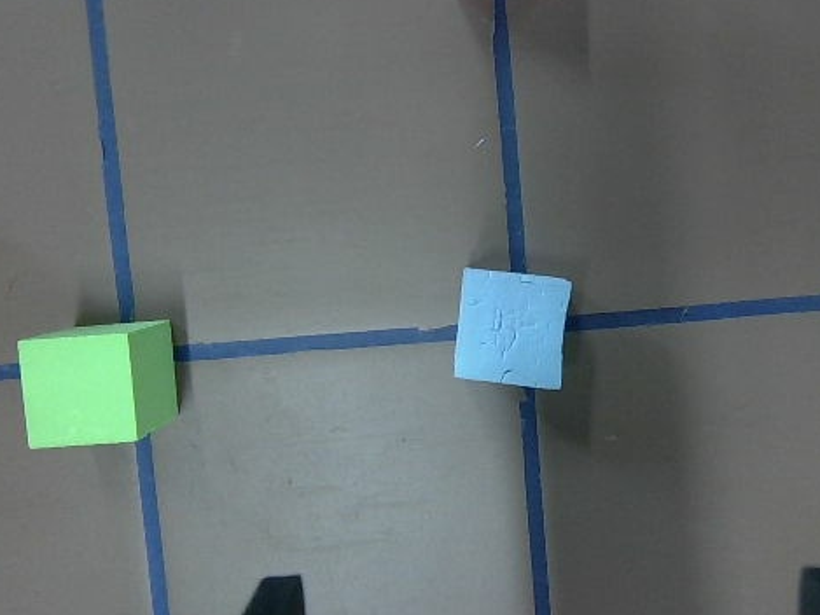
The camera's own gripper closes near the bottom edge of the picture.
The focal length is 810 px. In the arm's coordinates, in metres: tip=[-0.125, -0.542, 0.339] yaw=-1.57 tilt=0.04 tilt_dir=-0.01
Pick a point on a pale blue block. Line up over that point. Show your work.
Pale blue block: pixel (511, 313)
Spot straight below the gripper: (506, 363)
Offset right in the image ≈ 0.003 m
Offset up in the image ≈ 0.029 m
Image right, in the arm's axes = (cos(yaw), sin(yaw)) = (cos(-1.57), sin(-1.57)) = (0.001, -1.000)
Image up, in the arm's axes = (-sin(yaw), cos(yaw)) = (1.000, 0.001)
Move = offset right × image right + offset up × image up = 0.003 × (0.001, -1.000) + 0.029 × (1.000, 0.001) = (0.029, -0.003) m
Target = tip + move = (-0.125, -0.542) + (0.029, -0.003) = (-0.096, -0.545) m
Distance to move = √(0.029² + (-0.003)²) = 0.029 m
Lined up to begin with (within 0.02 m)? 0.029 ≥ 0.02, so no
